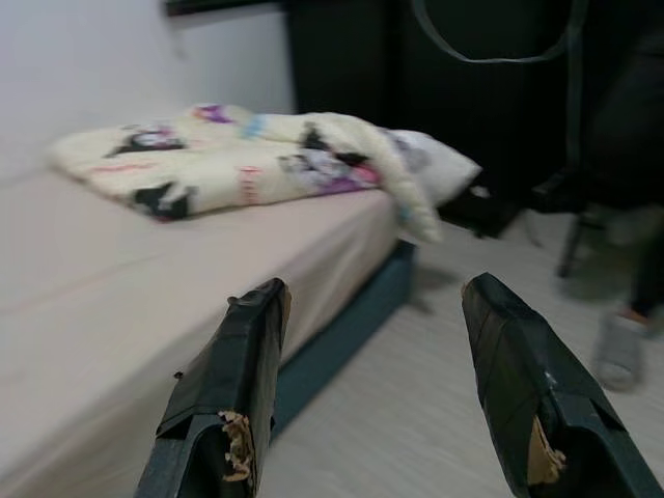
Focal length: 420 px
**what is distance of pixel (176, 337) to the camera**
About 25.2 in from the camera.

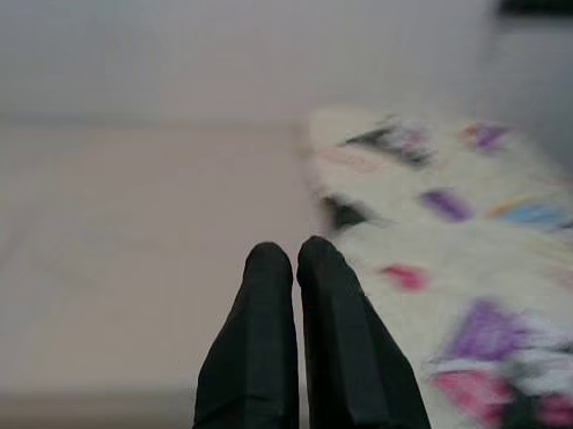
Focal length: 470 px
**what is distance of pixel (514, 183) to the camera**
About 40.8 in from the camera.

